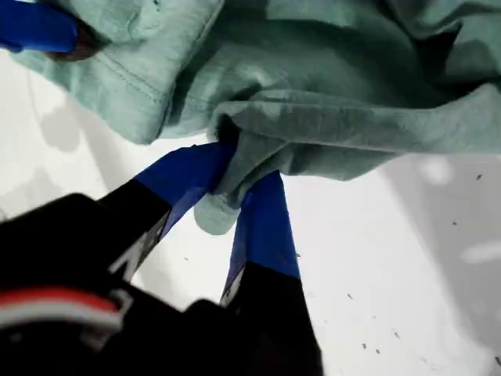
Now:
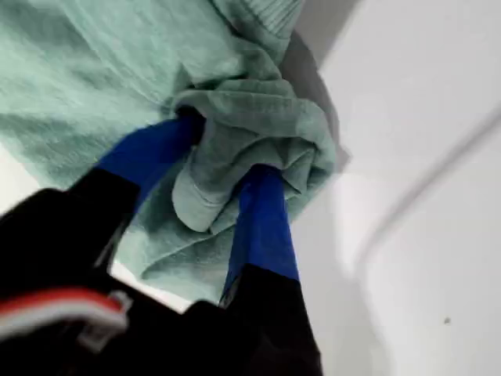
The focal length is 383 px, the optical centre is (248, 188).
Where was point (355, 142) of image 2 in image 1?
out of view
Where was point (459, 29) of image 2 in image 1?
out of view
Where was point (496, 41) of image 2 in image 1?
out of view
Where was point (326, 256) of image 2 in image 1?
out of view
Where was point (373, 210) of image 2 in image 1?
out of view
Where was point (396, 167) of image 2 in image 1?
out of view
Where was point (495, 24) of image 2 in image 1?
out of view
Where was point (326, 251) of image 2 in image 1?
out of view
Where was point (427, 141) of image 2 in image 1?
out of view
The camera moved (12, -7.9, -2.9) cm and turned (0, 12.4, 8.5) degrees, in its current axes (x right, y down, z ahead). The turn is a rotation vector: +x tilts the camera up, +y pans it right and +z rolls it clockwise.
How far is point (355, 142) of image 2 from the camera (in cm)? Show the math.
Same point in image 1: out of view, so can't triangulate
Depth ≈ 17.1 cm
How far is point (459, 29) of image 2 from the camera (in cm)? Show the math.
Same point in image 1: out of view, so can't triangulate
Depth ≈ 14.0 cm
